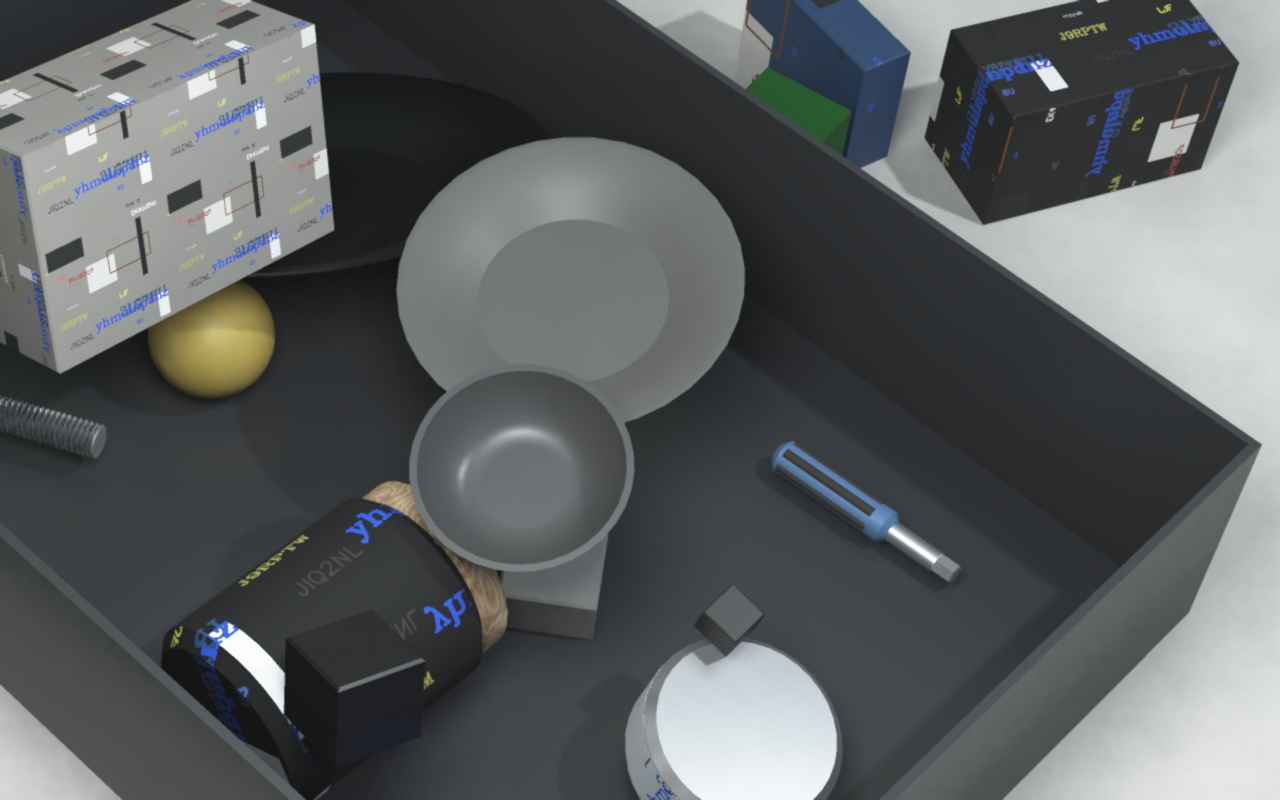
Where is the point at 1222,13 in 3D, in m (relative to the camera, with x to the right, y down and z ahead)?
(0.322, -0.213, 1.433)

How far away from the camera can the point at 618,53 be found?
122.6cm

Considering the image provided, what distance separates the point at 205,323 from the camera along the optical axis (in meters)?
1.146

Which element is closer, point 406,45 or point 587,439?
point 587,439

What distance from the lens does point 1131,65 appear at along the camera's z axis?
4.206 ft

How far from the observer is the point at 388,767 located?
1.069 m

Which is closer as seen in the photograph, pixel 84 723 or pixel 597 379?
pixel 84 723

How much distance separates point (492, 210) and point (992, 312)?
0.224 metres

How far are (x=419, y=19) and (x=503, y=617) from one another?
39.2 cm

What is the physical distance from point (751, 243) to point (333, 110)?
0.750 feet

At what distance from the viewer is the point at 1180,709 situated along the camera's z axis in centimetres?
112.8

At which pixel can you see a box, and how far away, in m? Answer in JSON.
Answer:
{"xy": [832, 62], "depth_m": 1.287}

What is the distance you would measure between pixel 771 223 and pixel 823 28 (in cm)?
12.6

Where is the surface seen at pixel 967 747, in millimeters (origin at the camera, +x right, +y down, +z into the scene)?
(124, 132, 984)

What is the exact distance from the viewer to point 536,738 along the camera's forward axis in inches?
42.70

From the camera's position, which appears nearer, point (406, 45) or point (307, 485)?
point (307, 485)

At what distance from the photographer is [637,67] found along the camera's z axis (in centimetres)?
122.2

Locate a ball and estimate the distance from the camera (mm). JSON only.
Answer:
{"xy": [215, 343], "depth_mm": 1146}

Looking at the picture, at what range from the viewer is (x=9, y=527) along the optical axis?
112.9cm
